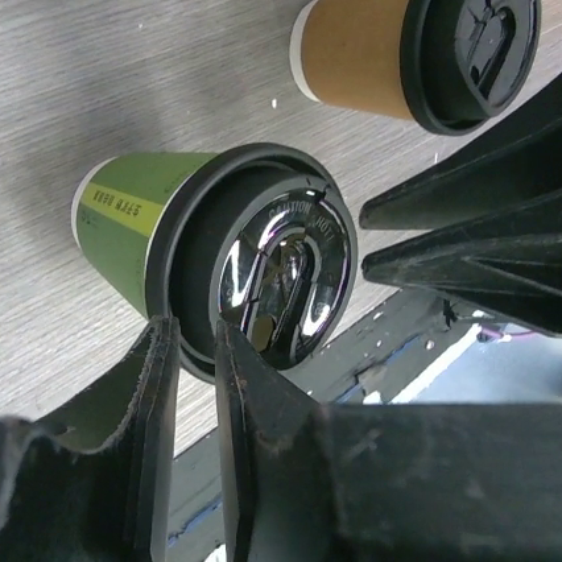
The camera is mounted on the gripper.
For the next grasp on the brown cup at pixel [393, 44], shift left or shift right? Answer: Right.
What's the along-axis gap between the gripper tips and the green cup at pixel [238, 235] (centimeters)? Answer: 2.9 centimeters.
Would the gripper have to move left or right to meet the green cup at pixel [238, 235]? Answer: Right.
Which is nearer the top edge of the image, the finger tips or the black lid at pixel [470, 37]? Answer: The black lid at pixel [470, 37].
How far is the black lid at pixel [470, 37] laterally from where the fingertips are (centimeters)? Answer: Right: 12.4 centimeters.
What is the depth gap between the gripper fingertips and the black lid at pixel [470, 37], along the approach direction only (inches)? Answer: 5.6 inches.
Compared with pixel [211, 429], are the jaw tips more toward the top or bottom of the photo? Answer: Top.
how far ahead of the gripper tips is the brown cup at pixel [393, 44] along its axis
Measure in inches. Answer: 5.7 inches.
